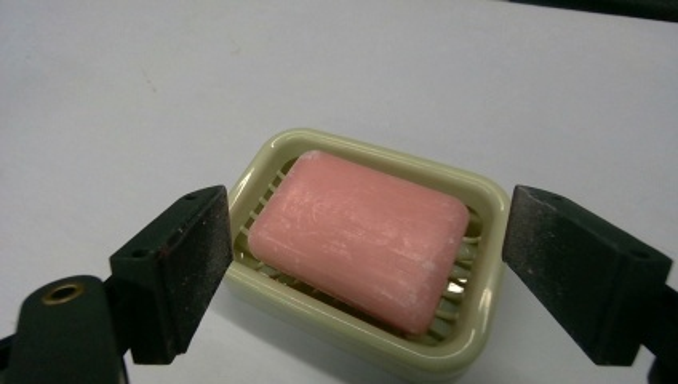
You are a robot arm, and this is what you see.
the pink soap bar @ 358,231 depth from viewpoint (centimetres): 13.1
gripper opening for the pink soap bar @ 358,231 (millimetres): 52
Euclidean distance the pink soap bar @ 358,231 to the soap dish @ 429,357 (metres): 0.049
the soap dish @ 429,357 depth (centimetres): 11.6
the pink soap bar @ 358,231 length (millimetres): 74
